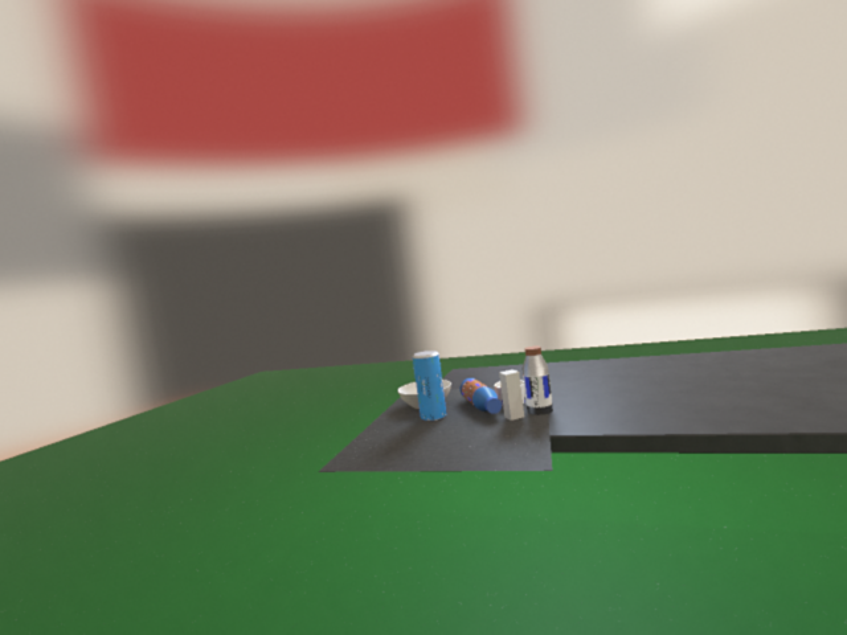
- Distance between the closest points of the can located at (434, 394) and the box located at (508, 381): 118 mm
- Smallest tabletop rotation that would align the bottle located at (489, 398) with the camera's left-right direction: 79°
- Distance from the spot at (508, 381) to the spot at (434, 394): 148 mm
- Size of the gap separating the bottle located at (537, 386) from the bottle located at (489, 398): 49 mm
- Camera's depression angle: 4°
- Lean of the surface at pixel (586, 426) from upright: 90°
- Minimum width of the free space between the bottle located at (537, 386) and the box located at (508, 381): 18 mm
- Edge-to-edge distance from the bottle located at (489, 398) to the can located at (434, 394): 55 mm
